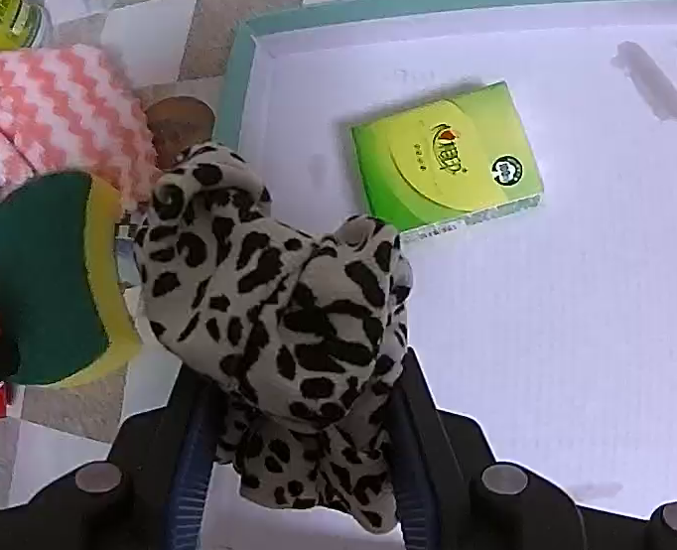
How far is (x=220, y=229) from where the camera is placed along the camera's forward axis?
0.104 meters

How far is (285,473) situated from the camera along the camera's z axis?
114 millimetres

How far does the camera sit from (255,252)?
9.9 cm

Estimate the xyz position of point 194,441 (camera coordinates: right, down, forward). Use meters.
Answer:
(-0.022, 0.027, 0.092)

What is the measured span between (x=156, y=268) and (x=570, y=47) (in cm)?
20.9

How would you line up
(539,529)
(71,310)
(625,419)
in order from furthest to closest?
(71,310) → (625,419) → (539,529)

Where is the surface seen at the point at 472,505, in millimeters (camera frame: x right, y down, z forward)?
(19, 32, 79)

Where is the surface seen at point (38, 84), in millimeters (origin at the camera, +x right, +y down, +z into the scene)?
(-149, -92, 266)

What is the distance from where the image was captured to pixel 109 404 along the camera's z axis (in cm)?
26.8

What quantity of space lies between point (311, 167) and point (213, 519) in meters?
0.157

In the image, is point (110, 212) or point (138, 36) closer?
point (110, 212)

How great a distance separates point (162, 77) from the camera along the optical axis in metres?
0.305

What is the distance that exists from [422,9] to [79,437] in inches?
9.95

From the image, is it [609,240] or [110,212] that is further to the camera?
[110,212]

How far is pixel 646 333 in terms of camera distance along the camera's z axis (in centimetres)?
20.5

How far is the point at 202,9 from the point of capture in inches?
12.14

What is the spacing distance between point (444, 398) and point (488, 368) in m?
0.020

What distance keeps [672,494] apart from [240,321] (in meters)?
0.183

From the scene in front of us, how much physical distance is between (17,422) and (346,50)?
25.2cm

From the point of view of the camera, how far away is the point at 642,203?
0.705 ft

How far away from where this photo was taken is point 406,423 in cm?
9.5

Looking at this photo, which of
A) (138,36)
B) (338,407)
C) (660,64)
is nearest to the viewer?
(338,407)

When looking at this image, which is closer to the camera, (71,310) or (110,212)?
(71,310)
